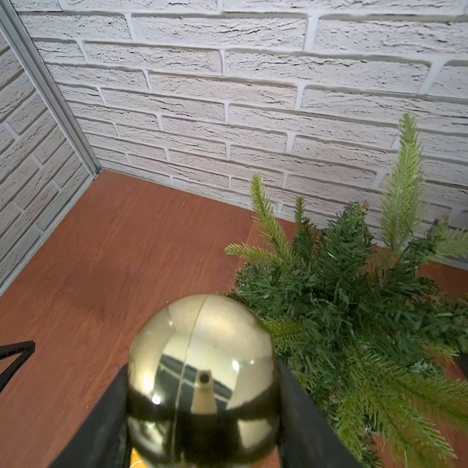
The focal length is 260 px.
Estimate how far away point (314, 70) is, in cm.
40.5
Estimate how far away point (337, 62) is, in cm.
38.4
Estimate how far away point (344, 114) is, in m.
0.435
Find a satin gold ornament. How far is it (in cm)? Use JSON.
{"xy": [204, 405], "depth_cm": 6.9}
